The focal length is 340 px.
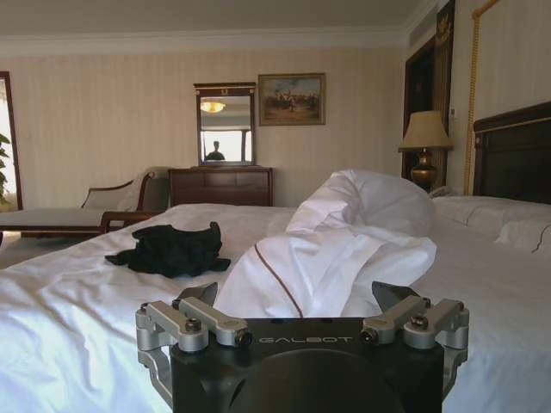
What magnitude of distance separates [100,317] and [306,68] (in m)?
3.921

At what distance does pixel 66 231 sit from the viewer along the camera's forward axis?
364.9 centimetres

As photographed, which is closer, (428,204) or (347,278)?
(347,278)

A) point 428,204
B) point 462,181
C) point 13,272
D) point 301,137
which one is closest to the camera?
point 13,272

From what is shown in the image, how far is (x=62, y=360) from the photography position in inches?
23.46

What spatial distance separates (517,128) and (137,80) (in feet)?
12.864

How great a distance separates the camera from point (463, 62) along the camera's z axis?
103.15 inches

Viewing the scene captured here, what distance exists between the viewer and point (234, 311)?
0.574 metres

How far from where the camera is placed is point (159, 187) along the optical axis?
3.770m

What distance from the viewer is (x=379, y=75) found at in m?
3.976

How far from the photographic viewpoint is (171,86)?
4090 mm

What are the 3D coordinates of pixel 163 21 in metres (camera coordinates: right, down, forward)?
(-1.232, -2.073, 3.663)

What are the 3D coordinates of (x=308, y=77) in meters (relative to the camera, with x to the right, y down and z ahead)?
(0.381, -1.582, 4.006)

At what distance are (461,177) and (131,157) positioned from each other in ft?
11.950

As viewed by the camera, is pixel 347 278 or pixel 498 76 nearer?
pixel 347 278

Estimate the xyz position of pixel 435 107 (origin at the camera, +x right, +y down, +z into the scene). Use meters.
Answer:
(1.456, -0.949, 3.092)

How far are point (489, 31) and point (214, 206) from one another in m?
2.196

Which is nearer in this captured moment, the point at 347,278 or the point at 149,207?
the point at 347,278

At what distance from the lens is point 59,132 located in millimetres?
4208

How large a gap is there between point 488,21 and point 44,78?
468.6 centimetres

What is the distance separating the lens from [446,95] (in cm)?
288.7

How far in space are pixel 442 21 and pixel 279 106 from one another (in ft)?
6.060

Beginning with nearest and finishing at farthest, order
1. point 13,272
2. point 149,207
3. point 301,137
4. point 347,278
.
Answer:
point 347,278 → point 13,272 → point 149,207 → point 301,137
